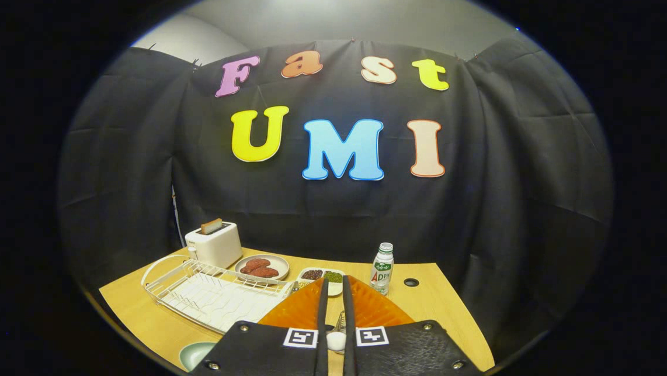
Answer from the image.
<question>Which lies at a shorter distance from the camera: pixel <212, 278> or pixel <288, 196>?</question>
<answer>pixel <212, 278></answer>
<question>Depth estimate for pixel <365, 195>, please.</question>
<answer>80.7 centimeters</answer>
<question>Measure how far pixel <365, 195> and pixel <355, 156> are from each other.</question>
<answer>19.4 centimeters</answer>
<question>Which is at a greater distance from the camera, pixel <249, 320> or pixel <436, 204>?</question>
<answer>pixel <436, 204></answer>
